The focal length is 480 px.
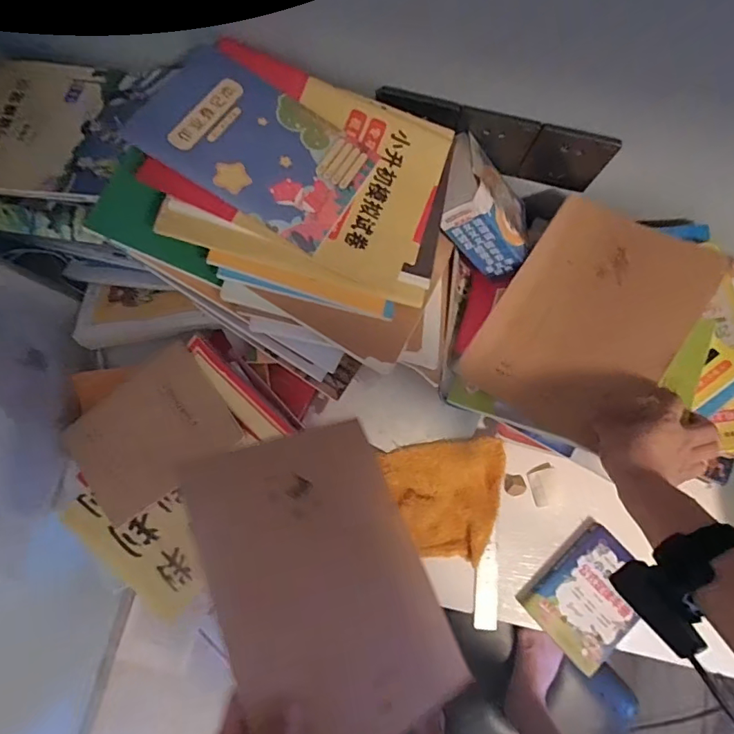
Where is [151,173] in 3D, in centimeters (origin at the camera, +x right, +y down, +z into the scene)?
(-19.4, -17.4, 43.6)

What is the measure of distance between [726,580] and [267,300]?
408 millimetres

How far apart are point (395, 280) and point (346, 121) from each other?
17.3cm

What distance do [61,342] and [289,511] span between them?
15.08 inches

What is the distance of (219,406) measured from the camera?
56.2cm

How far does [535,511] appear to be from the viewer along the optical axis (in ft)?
2.057

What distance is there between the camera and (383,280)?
1.551ft

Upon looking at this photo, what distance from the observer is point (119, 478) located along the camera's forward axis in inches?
23.27

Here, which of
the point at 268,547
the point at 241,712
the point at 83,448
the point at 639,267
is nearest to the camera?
the point at 241,712

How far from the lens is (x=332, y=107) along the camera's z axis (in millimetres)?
496

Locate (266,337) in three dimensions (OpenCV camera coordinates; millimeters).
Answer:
(-100, -29, 481)

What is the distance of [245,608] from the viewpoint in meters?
0.372

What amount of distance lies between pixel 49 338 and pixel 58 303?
1.76 inches

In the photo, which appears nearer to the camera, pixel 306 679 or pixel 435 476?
pixel 306 679

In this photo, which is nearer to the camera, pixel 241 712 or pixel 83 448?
pixel 241 712

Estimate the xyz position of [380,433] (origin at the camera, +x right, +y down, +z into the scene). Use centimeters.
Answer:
(1.7, 8.3, 60.7)

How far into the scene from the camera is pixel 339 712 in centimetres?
36.2

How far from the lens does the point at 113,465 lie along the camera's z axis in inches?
23.32

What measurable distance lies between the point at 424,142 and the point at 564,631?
1.903 ft

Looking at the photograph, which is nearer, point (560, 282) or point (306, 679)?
point (306, 679)

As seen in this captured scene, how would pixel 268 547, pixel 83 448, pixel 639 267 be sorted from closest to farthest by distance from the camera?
pixel 268 547 < pixel 639 267 < pixel 83 448

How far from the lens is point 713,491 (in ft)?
2.042

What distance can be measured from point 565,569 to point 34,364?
0.682 metres
